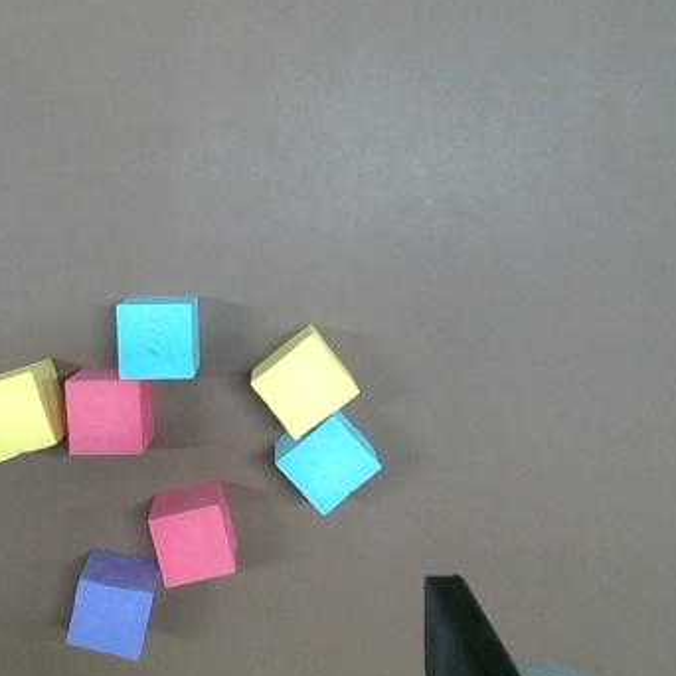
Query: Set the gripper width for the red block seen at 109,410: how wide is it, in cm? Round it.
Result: That'd be about 7 cm.
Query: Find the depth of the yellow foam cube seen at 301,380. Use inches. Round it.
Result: It's roughly 23 in from the lens.
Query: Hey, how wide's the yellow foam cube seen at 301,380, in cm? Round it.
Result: 6 cm, roughly.
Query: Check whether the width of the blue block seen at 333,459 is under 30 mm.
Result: no
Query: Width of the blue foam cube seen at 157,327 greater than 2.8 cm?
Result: yes
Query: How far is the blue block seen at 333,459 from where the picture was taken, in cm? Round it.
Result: It's 60 cm away.
